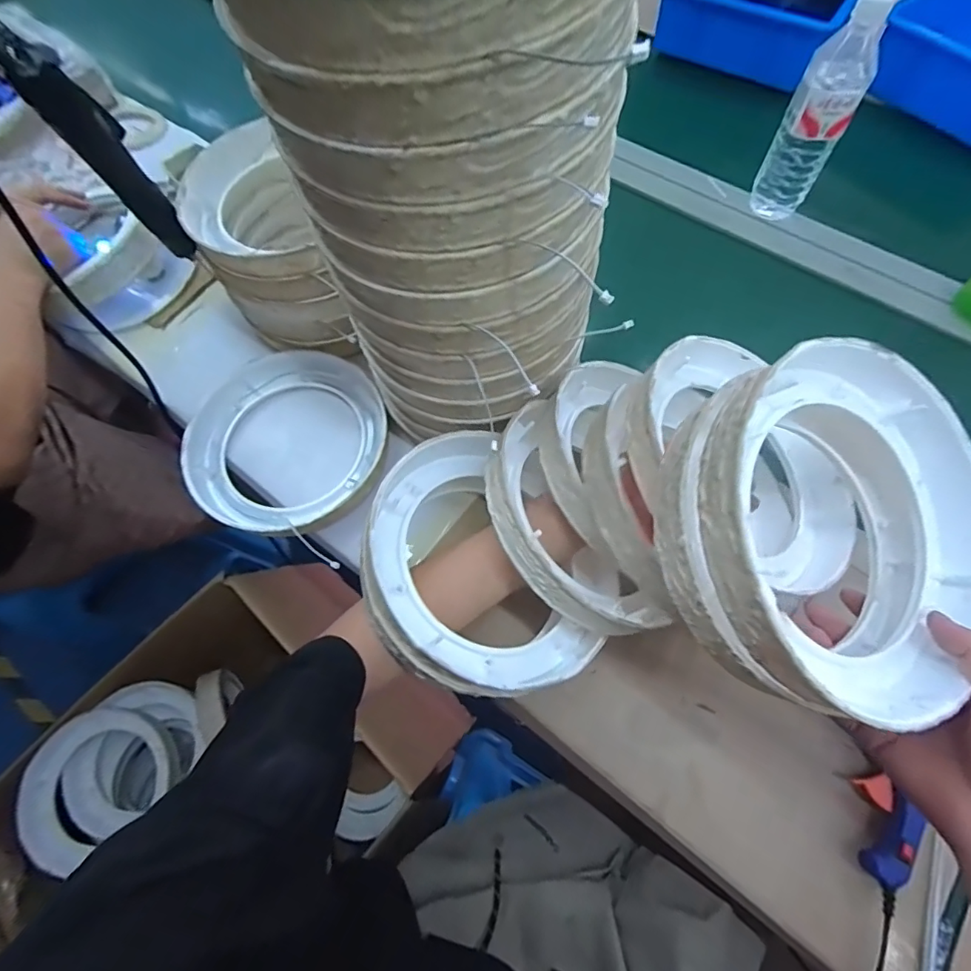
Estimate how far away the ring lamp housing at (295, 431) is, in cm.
56.5
